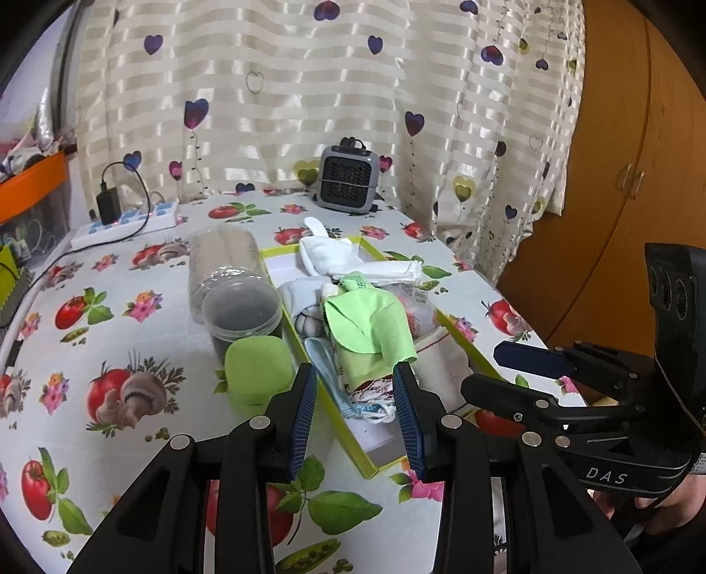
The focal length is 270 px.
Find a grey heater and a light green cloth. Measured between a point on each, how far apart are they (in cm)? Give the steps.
Grey heater: at (349, 172), depth ≈ 48.2 cm
Light green cloth: at (366, 319), depth ≈ 20.7 cm
Offset in the image plane ≈ 26.0 cm
Depth offset = 48.2 − 20.7 = 27.5 cm
Total distance = √(offset in the image plane² + depth offset²) = √(26.0² + 27.5²) = 37.8 cm
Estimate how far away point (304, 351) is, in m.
0.218
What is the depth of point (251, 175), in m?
0.545
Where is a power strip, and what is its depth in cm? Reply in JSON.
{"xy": [165, 214], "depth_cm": 39.9}
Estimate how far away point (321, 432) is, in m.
0.200
